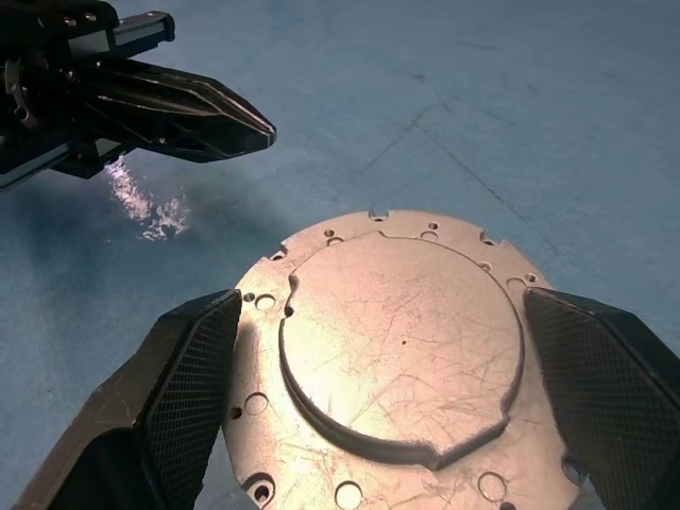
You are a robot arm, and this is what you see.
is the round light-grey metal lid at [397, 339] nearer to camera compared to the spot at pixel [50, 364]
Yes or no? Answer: yes
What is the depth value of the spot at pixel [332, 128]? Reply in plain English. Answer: From where the picture was taken, the spot at pixel [332, 128] is about 0.249 m away.
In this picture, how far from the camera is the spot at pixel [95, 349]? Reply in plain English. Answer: The distance between the lens and the spot at pixel [95, 349] is 0.160 m.
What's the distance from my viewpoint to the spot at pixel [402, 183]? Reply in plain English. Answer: The scene depth at the spot at pixel [402, 183] is 0.209 m.
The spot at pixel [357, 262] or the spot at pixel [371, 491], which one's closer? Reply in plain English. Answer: The spot at pixel [371, 491] and the spot at pixel [357, 262] differ in depth, and the closer of them is the spot at pixel [371, 491].
